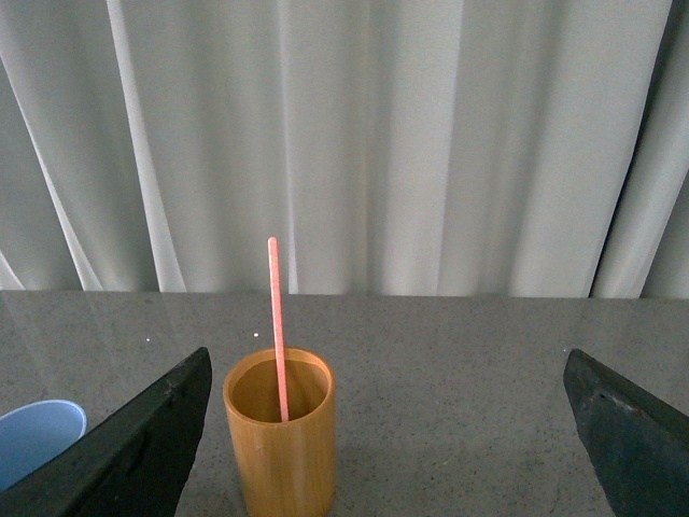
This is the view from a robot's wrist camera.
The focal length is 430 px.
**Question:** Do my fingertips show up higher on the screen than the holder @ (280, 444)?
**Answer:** yes

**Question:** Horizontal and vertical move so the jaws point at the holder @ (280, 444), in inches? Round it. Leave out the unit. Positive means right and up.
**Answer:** -2, -7

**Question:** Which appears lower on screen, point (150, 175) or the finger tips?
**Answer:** the finger tips

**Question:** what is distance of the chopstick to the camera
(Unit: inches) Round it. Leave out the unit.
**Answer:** 13

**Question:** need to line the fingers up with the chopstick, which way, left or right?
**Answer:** left

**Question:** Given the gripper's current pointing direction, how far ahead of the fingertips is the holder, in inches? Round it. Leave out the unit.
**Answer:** 4

